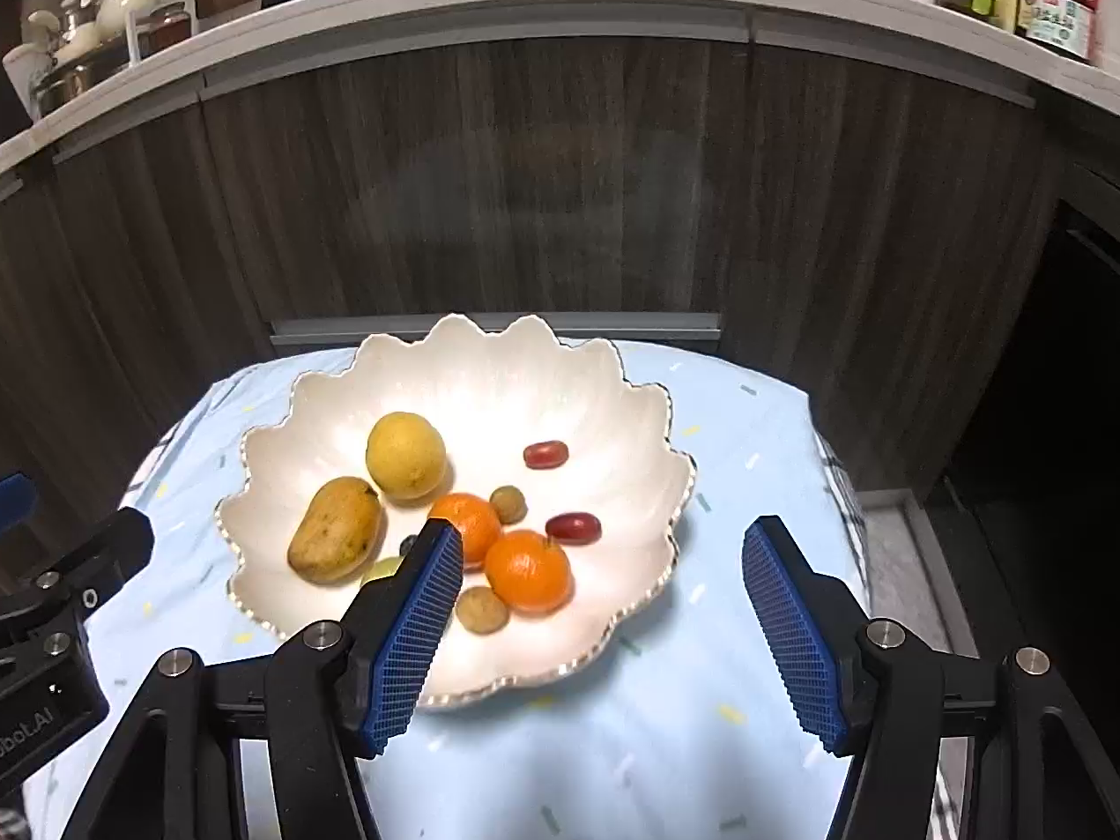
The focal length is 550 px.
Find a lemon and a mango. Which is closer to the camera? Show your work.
Lemon: at (407, 455), depth ~ 31.5 cm
Mango: at (335, 529), depth ~ 28.3 cm
Comparison: 28.3 < 31.5
Closer to the camera: mango
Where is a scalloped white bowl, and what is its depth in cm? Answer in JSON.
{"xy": [639, 411], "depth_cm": 34.0}
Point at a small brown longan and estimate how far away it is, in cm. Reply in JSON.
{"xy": [508, 503], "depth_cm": 32.4}
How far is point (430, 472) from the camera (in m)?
0.32
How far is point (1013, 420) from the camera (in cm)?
55.2
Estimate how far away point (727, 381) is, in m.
0.43
